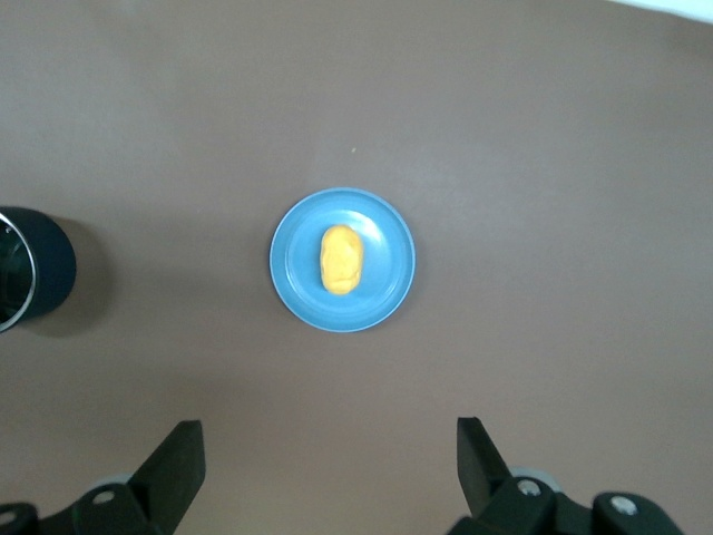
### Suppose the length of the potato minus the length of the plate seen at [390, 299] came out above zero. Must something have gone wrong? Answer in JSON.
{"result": "yes"}

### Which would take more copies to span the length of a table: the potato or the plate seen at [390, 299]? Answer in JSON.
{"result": "the potato"}

